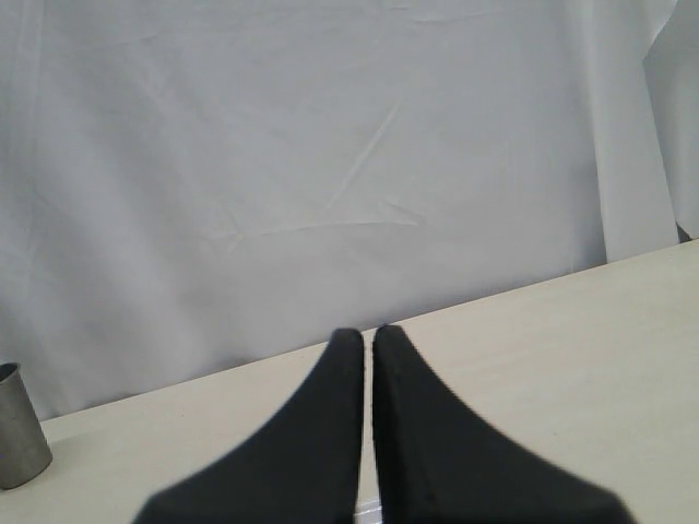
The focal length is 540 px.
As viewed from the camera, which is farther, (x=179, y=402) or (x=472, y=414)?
(x=179, y=402)

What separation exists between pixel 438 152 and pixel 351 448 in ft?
2.221

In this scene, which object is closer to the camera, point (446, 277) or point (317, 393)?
point (317, 393)

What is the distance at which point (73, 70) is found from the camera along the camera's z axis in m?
0.687

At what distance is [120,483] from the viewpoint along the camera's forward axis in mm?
571

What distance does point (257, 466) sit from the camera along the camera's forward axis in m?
0.064

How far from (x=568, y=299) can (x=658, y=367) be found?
17.7 centimetres

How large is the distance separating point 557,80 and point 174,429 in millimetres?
650

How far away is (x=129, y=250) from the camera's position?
735mm

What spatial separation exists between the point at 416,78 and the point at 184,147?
31.8cm

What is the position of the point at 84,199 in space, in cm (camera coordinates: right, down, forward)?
(-35.2, -5.7, 72.1)

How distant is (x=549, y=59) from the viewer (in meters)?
0.701

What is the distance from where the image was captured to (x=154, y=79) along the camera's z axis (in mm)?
692

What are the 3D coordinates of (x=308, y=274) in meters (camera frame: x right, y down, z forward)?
(-0.056, 0.045, 0.744)

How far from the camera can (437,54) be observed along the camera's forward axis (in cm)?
69.6

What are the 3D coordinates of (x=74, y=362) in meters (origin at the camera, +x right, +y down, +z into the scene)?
(-0.388, 0.172, 0.769)

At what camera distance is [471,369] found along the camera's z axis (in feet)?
1.887

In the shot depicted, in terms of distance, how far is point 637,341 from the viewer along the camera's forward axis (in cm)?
53.6

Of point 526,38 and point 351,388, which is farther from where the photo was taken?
point 526,38

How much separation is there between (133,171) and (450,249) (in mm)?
438

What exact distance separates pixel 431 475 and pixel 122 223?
2.426 feet
